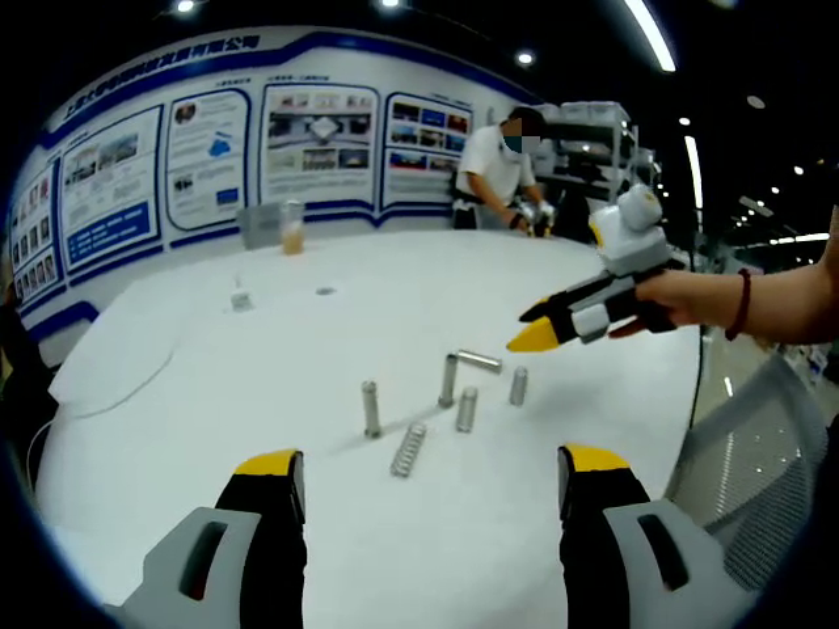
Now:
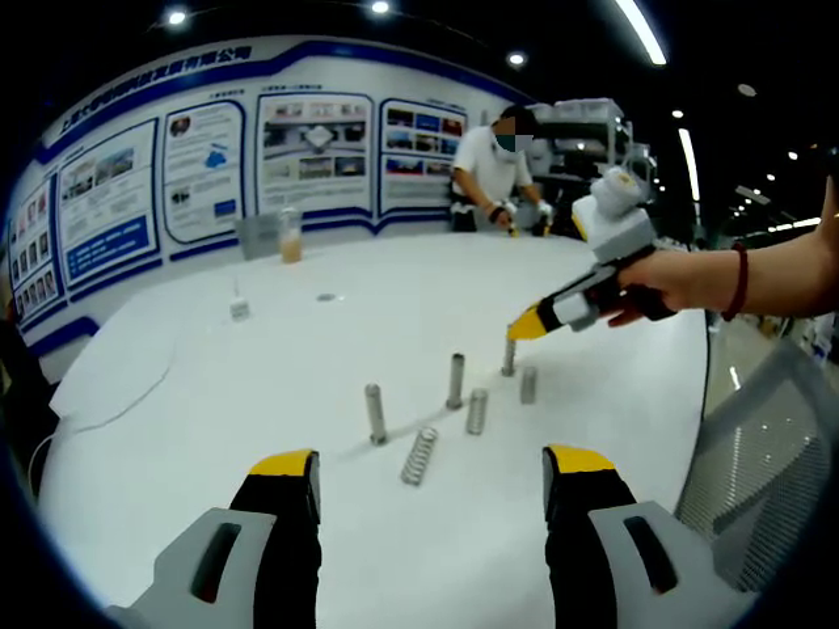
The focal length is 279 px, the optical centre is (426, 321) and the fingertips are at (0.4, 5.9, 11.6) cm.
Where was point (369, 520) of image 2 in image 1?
[359, 511]
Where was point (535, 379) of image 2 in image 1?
[526, 380]
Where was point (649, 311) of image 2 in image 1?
[652, 324]
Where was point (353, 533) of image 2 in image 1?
[342, 524]
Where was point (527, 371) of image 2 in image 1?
[519, 372]
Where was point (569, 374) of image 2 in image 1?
[561, 377]
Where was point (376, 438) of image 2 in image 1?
[371, 432]
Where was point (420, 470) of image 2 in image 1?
[409, 463]
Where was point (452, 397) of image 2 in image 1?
[445, 395]
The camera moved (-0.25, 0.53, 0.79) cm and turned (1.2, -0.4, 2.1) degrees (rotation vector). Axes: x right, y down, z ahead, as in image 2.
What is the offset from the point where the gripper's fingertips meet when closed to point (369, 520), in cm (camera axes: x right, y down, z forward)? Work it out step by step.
Same point in image 1: (359, 511)
Lens distortion: too large to triangulate
Depth by eye ≈ 15.2 cm
Right of the camera ≈ -3.9 cm
Down from the camera ≈ 13.7 cm
From the fingertips = (right, down, depth) - fingertips = (-3.9, 13.7, 15.2) - (0.4, 5.9, 11.6) = (-4.3, 7.8, 3.6) cm
Would closing now pinch that exact spot? no
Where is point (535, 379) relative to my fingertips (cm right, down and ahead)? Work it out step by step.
Same point in image 1: (526, 380)
Lens distortion: small
Without the rotation = (526, 380) rotated by (-1.2, 0.4, -2.1) degrees = (531, 383)
Disparity in x = 531 - 535 = -4 px, too small to triangulate
Depth by eye ≈ 28.9 cm
Right of the camera ≈ 12.2 cm
Down from the camera ≈ 6.5 cm
From the fingertips = (right, down, depth) - fingertips = (12.2, 6.5, 28.9) - (0.4, 5.9, 11.6) = (11.8, 0.6, 17.3) cm
Would closing now pinch that exact spot? no
